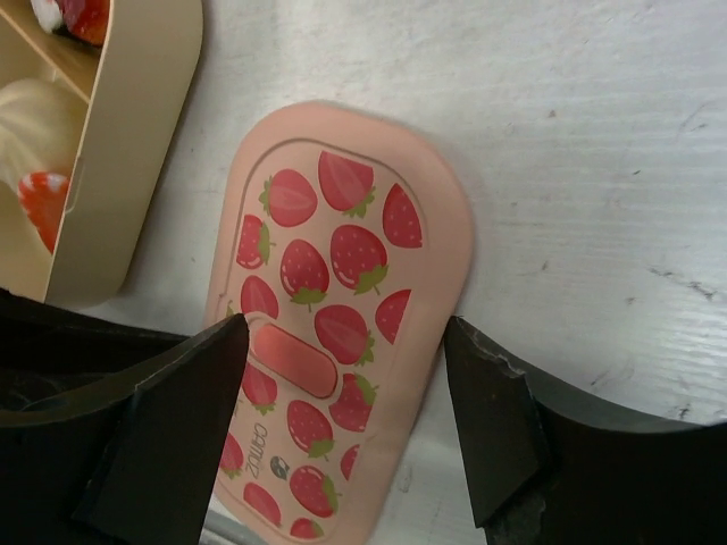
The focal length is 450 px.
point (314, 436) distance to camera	17.7cm.
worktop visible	Y.
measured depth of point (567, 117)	12.3cm.
